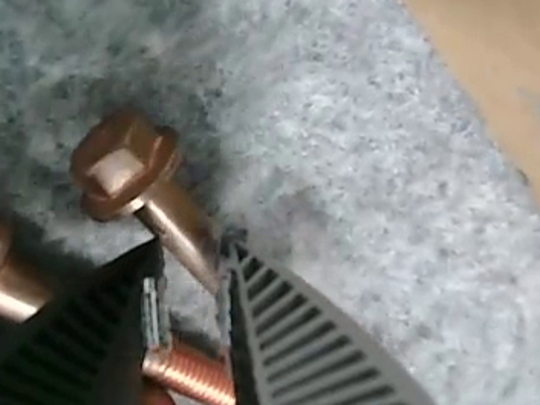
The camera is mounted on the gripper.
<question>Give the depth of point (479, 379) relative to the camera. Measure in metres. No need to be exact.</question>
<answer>0.17</answer>
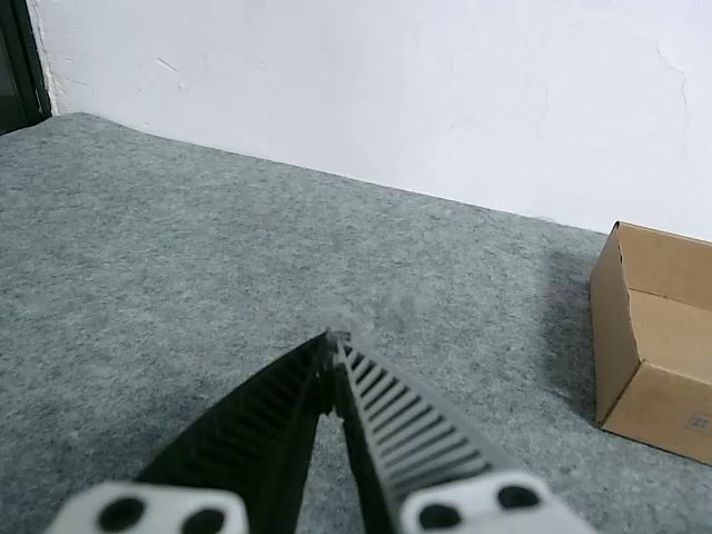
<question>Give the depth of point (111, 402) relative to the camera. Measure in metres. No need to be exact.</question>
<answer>0.25</answer>
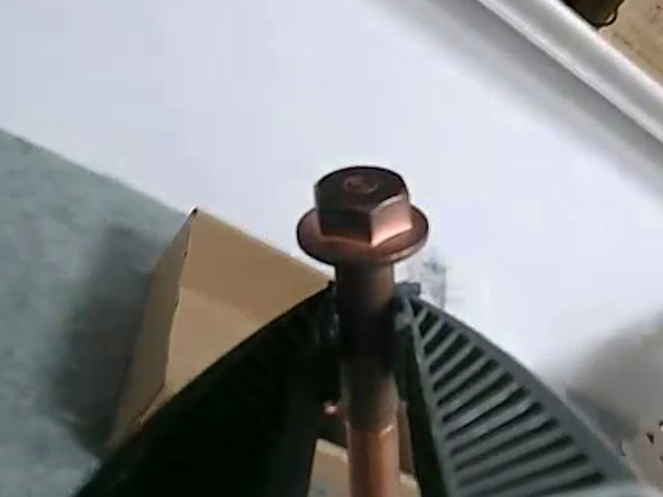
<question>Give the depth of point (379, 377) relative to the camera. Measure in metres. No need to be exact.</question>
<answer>0.12</answer>
